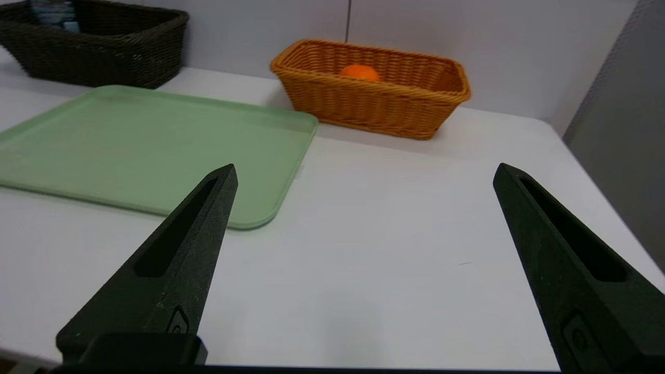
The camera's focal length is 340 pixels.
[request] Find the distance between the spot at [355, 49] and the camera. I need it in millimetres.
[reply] 592
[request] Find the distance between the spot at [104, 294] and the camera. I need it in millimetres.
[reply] 67
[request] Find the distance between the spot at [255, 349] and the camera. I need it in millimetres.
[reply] 244
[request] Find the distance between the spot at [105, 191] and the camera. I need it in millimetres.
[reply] 364
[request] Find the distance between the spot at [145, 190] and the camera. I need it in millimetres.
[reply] 369
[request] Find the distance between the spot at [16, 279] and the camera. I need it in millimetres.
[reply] 273
